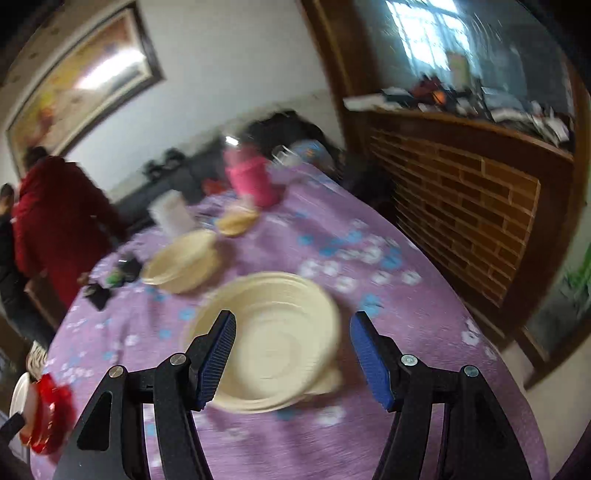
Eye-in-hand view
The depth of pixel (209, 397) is 69 millimeters.
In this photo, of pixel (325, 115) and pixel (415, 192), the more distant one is pixel (325, 115).
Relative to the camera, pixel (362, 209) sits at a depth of 358 millimeters.
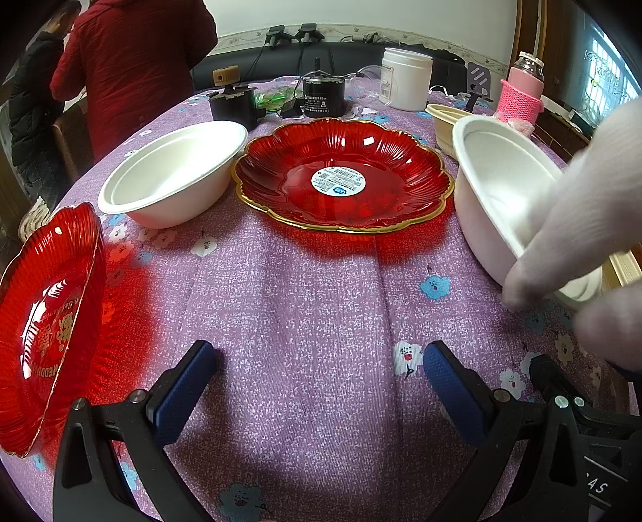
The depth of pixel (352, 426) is 88 millimeters.
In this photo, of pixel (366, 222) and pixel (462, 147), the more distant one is pixel (366, 222).
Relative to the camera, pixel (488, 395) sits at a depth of 61 millimeters.
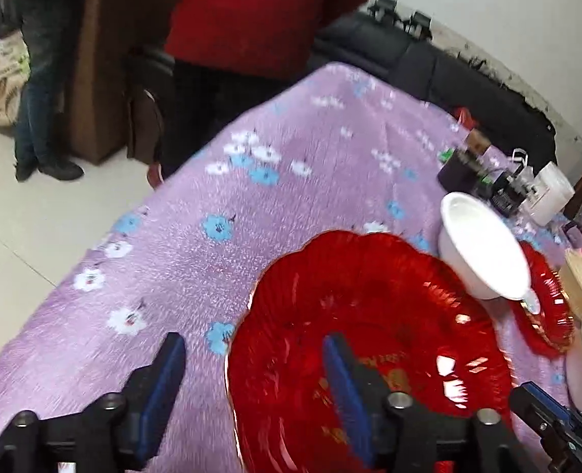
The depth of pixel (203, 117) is 928 millimeters.
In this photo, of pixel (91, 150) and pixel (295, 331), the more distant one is pixel (91, 150).
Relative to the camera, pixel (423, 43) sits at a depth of 1199 millimeters.
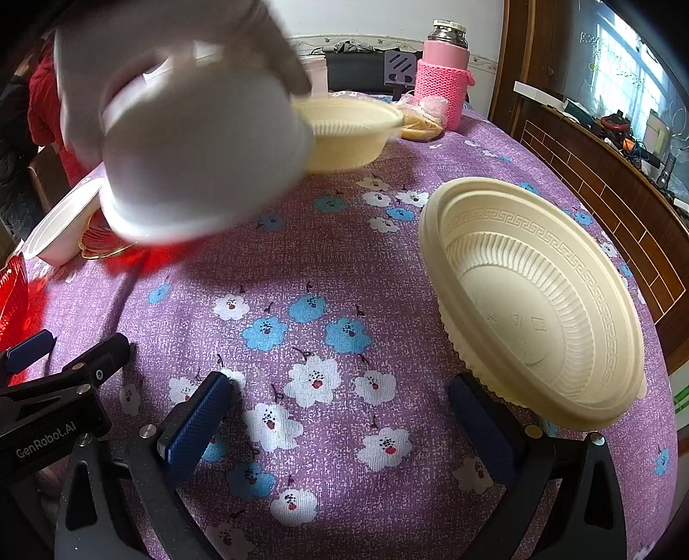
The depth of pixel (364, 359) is 118 millimeters.
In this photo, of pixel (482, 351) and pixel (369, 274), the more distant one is pixel (369, 274).
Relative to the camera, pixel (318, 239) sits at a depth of 164 millimeters.
